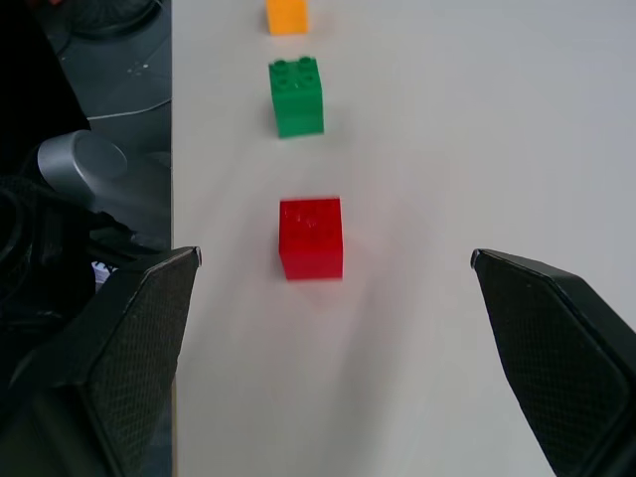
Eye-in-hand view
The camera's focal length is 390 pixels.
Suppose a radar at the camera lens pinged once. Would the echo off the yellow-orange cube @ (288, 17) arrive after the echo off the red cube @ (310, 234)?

Yes

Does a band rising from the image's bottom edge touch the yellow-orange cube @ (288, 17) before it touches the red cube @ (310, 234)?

No

